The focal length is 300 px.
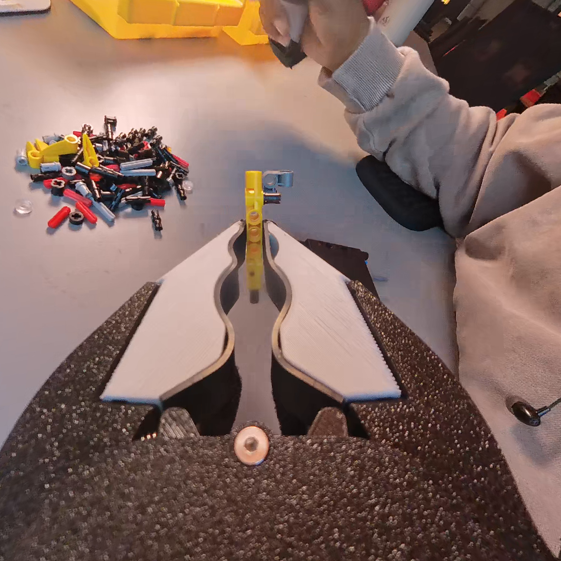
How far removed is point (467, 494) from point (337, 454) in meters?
0.022

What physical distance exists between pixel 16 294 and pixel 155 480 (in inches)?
5.58

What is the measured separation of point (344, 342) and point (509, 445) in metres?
0.209

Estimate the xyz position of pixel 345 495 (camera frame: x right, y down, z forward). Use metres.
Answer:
(0.010, 0.033, 0.050)

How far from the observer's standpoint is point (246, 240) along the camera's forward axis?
0.138 metres

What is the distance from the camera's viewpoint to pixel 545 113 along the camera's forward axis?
34.7 cm

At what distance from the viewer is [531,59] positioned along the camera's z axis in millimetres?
912

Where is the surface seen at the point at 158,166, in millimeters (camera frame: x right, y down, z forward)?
(-92, -85, 209)

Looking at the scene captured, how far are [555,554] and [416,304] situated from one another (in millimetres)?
176

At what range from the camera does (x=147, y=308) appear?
0.277ft

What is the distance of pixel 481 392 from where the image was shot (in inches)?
9.55

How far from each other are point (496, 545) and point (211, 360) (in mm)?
56

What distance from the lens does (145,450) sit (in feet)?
0.172

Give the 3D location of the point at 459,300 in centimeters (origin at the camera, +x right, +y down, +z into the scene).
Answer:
(17.0, 1.7, 30.3)

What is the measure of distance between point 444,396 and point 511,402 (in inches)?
8.11

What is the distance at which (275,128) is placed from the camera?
1.147 ft

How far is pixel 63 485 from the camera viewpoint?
0.050 m

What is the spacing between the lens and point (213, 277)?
97mm
